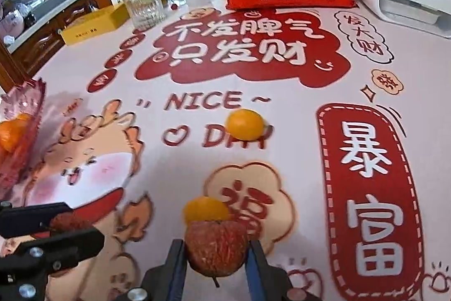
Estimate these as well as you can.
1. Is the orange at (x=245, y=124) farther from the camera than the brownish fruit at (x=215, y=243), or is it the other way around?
That's the orange.
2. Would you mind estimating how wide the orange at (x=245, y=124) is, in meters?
Just about 0.036 meters.
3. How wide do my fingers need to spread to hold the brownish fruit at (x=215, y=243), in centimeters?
About 2.7 centimeters across.
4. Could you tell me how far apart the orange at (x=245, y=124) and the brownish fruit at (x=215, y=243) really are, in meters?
Roughly 0.145 meters.
